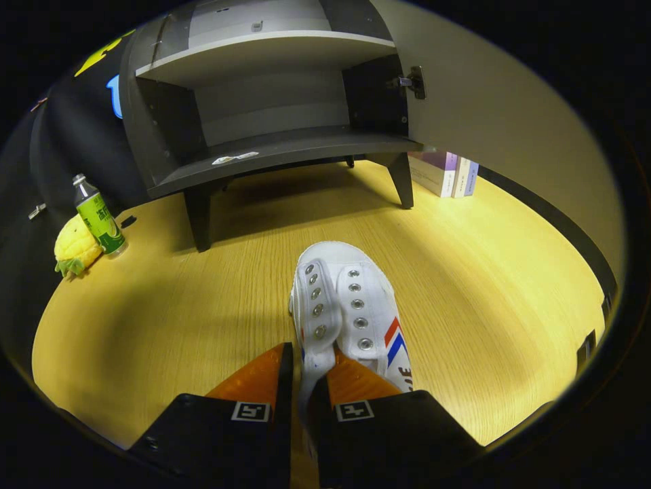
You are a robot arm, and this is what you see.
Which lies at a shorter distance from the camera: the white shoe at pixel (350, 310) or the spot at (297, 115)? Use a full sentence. Checking the white shoe at pixel (350, 310) against the spot at (297, 115), the one with less depth is the white shoe at pixel (350, 310).
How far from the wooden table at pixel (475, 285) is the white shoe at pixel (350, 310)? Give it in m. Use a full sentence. As the crow flies, the white shoe at pixel (350, 310) to the wooden table at pixel (475, 285) is 0.170 m.
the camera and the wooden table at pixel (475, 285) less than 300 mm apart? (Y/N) Y.
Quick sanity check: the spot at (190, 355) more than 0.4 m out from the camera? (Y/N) N.
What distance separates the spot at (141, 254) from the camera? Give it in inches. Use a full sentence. The distance from the camera to the spot at (141, 254) is 10.8 in.
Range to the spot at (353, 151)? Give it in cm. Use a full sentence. The camera is separated from the spot at (353, 151) by 22.6 cm.
